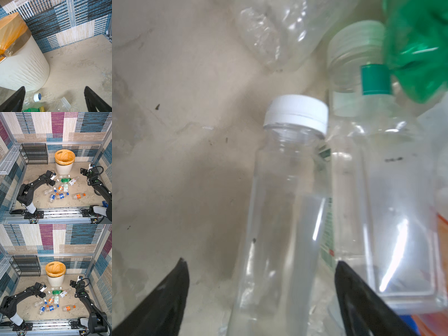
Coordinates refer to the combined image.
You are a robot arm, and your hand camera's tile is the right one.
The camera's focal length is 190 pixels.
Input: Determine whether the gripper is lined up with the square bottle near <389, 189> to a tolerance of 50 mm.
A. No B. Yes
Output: A. No
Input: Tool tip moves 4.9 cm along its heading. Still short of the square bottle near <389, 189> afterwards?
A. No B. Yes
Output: A. No
